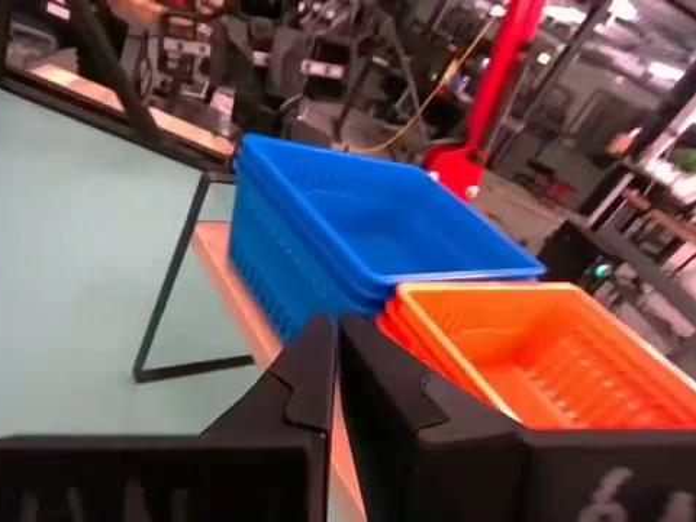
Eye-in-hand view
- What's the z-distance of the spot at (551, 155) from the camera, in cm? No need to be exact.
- 433cm
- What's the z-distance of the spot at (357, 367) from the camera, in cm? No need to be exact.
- 9cm
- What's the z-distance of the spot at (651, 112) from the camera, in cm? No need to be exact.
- 396cm
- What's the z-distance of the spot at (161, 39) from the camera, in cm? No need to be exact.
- 41cm
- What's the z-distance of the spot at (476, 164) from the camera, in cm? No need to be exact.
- 36cm
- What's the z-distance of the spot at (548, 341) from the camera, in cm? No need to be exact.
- 28cm
